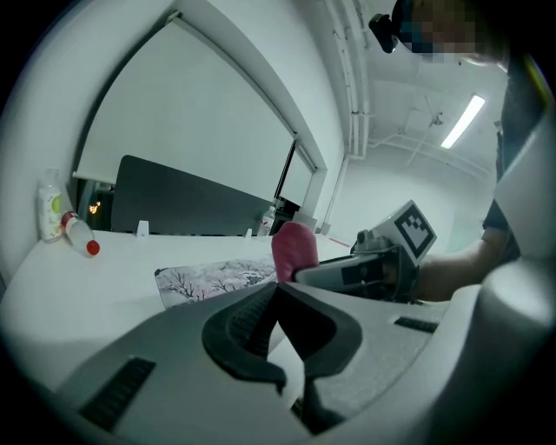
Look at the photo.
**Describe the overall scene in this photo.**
A wide, fisheye view shows a white table in a bright room, with black gripper jaws in the foreground and a pink object just beyond them. A person at the right reaches in with a device carrying a black-and-white square marker. Bottles stand and lie on the left, in front of a pale window blind and a dark panel.

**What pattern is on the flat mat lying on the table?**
Dark tree branches with pinkish blossoms

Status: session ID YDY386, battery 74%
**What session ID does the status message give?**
The session ID is YDY386.

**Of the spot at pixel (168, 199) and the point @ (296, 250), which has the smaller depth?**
The point @ (296, 250).

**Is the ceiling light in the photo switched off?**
No, the ceiling light is glowing.

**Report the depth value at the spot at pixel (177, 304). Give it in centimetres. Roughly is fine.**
~19 centimeters.

